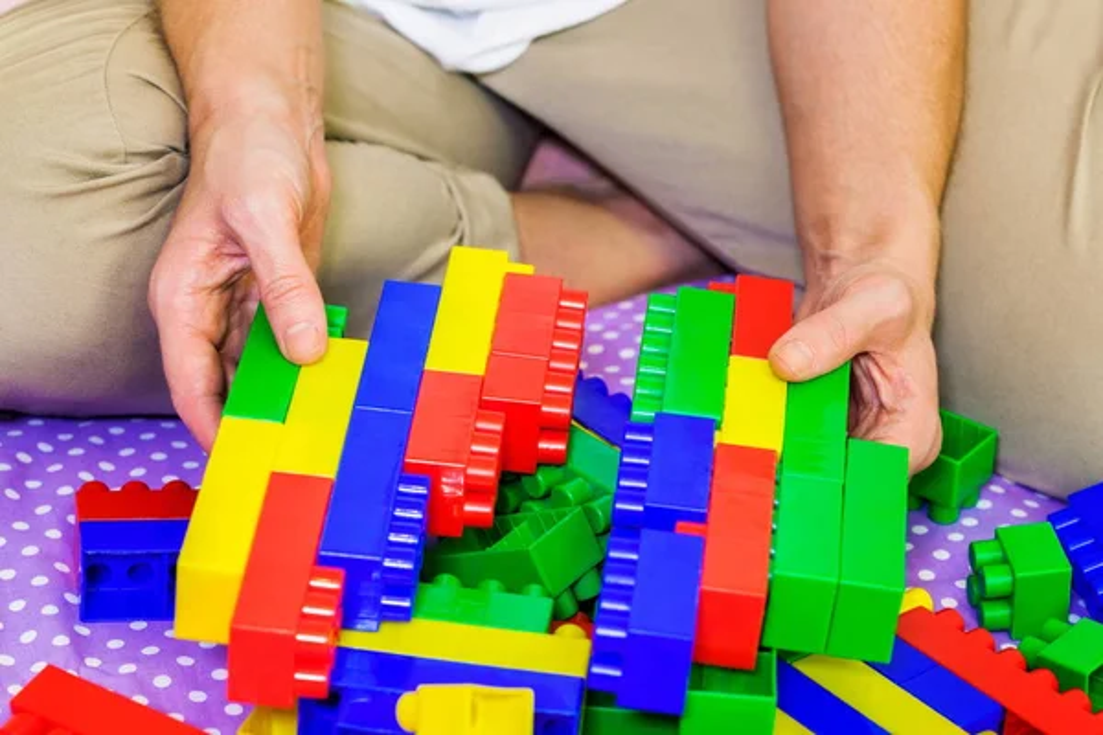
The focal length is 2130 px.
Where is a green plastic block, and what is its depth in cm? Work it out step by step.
Pixel: (872, 552)
Edges: (863, 660), (879, 445)
Size in pixels = √((879 - 863)² + (660 - 445)²) = 216 px
Actual size ≈ 9.0 cm
Distance from the camera = focal length × actual size / size in pixels = 2130 × 9.0 / 216 = 88.8 cm
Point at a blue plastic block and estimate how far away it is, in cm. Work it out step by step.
Pixel: (375, 520)
Edges: (374, 629), (377, 410)
Size in pixels = √((377 - 374)² + (629 - 410)²) = 219 px
Actual size ≈ 9.2 cm
Distance from the camera = focal length × actual size / size in pixels = 2130 × 9.2 / 219 = 89.5 cm
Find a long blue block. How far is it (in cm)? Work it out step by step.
Pixel: (403, 675)
Edges: (300, 701), (583, 689)
Size in pixels = √((583 - 300)² + (701 - 689)²) = 283 px
Actual size ≈ 11.6 cm
Distance from the camera = focal length × actual size / size in pixels = 2130 × 11.6 / 283 = 87.3 cm
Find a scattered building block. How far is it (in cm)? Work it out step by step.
Pixel: (956, 469)
Edges: (931, 519), (980, 423)
Size in pixels = √((980 - 931)² + (519 - 423)²) = 108 px
Actual size ≈ 5.5 cm
Distance from the camera = focal length × actual size / size in pixels = 2130 × 5.5 / 108 = 108.5 cm
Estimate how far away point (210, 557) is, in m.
0.88
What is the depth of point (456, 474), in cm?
92.3
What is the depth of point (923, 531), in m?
1.09
